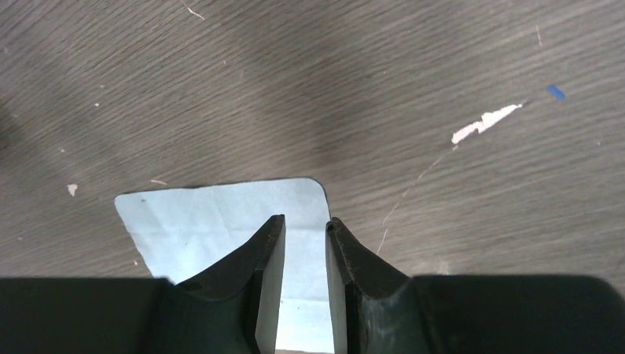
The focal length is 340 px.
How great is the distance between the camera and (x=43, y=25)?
161mm

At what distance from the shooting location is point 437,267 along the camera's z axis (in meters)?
0.18

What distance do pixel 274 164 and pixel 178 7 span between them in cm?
8.1

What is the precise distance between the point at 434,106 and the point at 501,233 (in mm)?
73

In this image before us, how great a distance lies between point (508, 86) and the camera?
0.13 m

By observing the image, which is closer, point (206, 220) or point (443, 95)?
point (443, 95)

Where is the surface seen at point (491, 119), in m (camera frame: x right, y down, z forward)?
(0.074, -0.024, 0.141)

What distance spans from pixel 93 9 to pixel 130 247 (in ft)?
0.47

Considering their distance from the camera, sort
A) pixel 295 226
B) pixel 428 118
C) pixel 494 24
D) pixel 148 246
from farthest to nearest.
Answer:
pixel 148 246
pixel 295 226
pixel 428 118
pixel 494 24

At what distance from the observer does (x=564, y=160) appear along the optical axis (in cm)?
14.3

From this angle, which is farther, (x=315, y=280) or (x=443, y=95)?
(x=315, y=280)

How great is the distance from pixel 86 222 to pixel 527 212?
0.846 ft

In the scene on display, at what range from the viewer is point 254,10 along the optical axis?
0.457 ft

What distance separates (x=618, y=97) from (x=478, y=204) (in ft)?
0.21

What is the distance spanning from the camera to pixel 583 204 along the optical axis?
150 mm

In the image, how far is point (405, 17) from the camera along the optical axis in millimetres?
130

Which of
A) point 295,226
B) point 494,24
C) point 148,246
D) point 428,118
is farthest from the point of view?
point 148,246

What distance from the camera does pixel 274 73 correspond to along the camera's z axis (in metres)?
0.15

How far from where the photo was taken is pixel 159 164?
0.19 m

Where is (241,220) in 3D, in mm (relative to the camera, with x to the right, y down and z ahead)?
(-40, 25, 194)

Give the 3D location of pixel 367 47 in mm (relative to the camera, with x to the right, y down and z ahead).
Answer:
(22, -52, 138)

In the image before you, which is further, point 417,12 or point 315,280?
point 315,280

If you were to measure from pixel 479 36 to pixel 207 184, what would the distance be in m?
0.15
